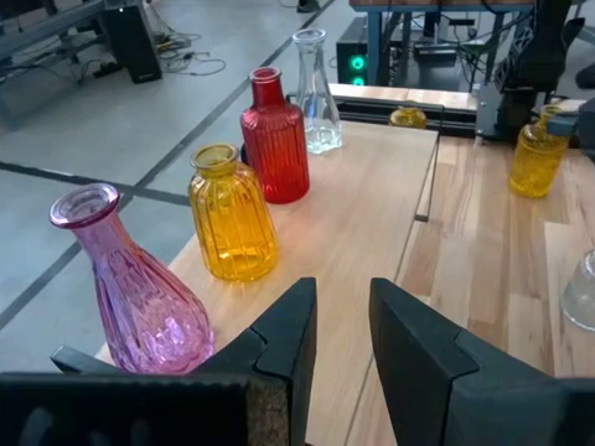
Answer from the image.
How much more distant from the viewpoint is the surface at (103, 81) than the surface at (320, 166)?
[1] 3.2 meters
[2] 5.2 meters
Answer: [1]
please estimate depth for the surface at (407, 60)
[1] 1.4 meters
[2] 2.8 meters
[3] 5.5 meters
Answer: [2]
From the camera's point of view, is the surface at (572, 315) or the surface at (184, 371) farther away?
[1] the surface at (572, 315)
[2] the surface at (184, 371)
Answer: [1]
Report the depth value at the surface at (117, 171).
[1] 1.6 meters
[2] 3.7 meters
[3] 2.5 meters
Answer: [3]
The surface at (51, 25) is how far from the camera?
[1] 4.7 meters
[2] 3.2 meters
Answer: [2]
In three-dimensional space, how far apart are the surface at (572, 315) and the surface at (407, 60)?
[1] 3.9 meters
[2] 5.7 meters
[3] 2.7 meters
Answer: [3]
